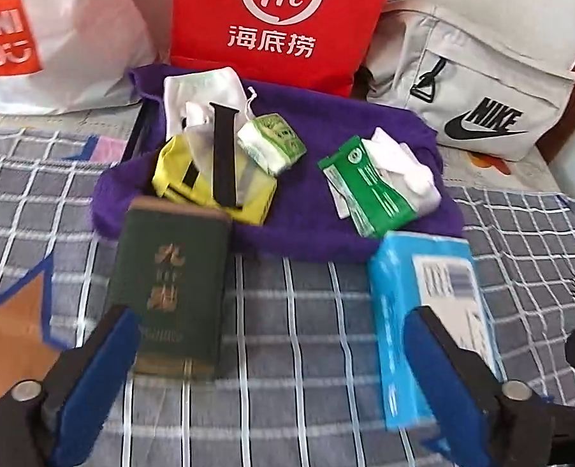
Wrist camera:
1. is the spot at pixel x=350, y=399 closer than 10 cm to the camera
nope
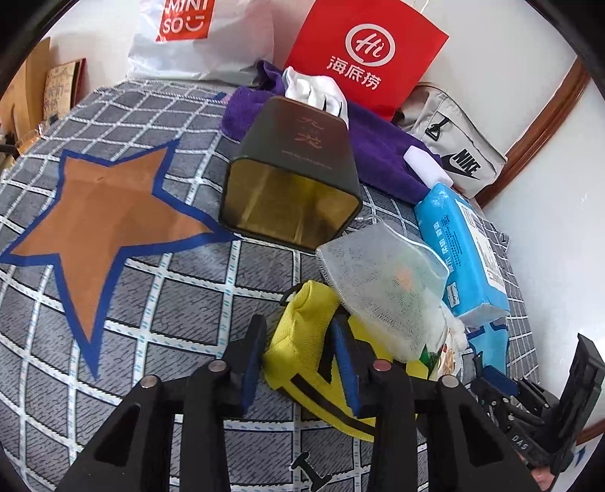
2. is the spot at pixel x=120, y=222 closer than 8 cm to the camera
nope
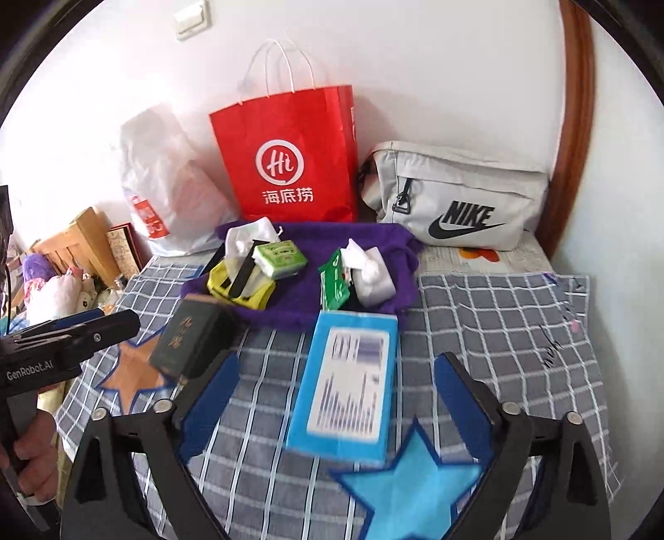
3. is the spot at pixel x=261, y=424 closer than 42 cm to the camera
yep
